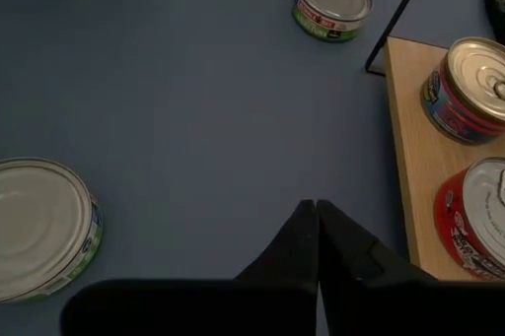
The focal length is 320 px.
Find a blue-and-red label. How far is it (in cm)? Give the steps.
Location: (454, 118)
Opposite edges: (425, 84), (488, 141)
Apparent size = sqrt((488 - 425)^2 + (141 - 84)^2) = 85 px
True size: about 6.9 cm
Distance = focal length * true size / apparent size = 320 * 6.9 / 85 = 26.0 cm
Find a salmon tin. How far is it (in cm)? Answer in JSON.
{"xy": [482, 96], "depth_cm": 24.5}
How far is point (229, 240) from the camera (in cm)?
23.8
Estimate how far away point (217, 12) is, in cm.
34.6
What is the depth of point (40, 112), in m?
0.25
